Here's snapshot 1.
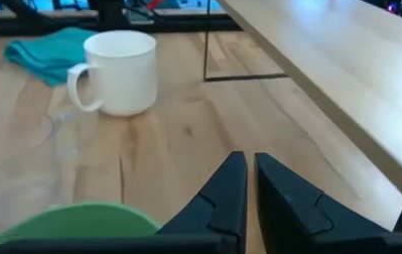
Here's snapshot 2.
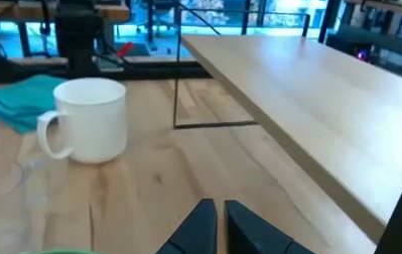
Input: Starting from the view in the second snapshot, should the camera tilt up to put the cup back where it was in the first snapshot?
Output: no
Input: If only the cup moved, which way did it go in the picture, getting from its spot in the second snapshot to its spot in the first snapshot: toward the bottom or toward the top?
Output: toward the top
